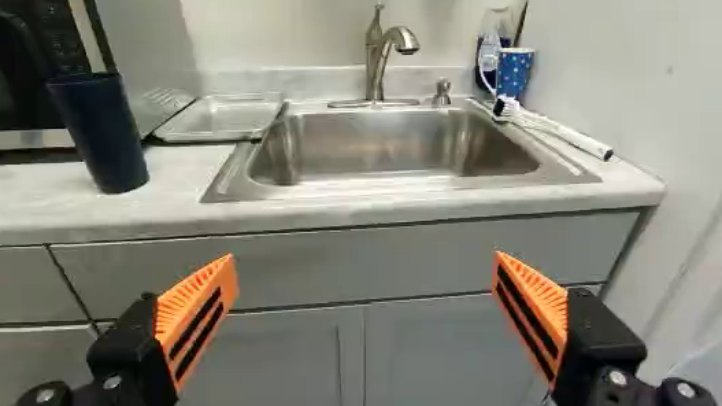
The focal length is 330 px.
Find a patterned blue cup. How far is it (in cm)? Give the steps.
Pixel: (515, 59)
Edges: (497, 70), (530, 74)
Span in the image = √((530 - 497)² + (74 - 70)²) = 33 px
Actual span ≈ 8.4 cm
Distance = focal length · actual span / span in the image = 330 · 8.4 / 33 = 84.0 cm
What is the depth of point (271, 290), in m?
0.533
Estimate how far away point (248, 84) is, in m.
0.948
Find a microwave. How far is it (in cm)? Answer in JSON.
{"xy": [30, 21], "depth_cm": 48.7}
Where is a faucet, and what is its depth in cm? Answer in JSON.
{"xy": [396, 37], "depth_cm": 69.0}
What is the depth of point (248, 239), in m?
0.486
